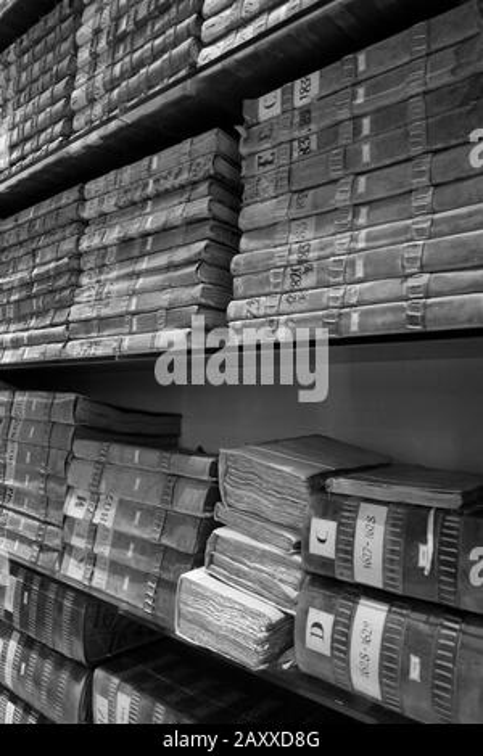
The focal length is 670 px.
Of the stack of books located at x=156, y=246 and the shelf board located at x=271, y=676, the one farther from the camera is the stack of books.
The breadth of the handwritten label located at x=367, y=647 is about 4.2cm.
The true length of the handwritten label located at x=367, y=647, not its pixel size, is 13.2cm.
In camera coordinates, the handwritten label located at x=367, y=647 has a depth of 96.5cm.
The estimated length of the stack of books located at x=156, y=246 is 52.4cm.
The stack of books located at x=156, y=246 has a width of 34.1cm.
